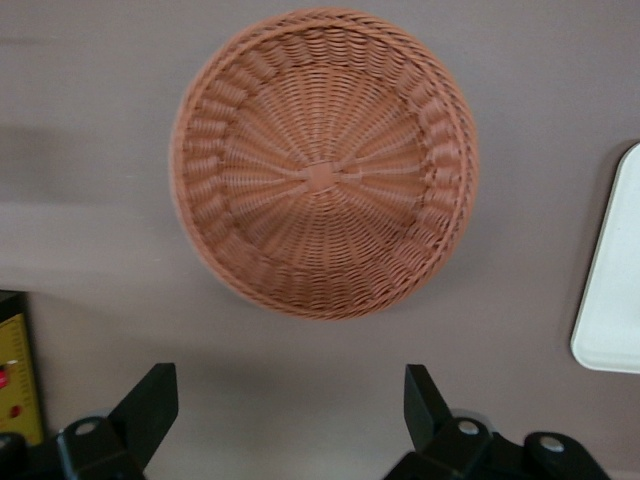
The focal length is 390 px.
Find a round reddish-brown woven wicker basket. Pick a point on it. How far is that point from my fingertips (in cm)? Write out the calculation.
Where the fingertips would meet: pixel (293, 369), depth ≈ 16.3 cm
Round reddish-brown woven wicker basket: pixel (325, 154), depth ≈ 40.8 cm
Ahead = object depth − fingertip depth = 40.8 − 16.3 = 24.5 cm
Right of the fingertips ≈ 1.5 cm
Down from the fingertips ≈ -14.8 cm
Total distance = √(ahead² + right² + down²) = √(24.5² + 1.5² + (-14.8)²) = 28.7 cm
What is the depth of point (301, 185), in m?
0.42
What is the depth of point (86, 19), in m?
0.39
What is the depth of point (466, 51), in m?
0.38
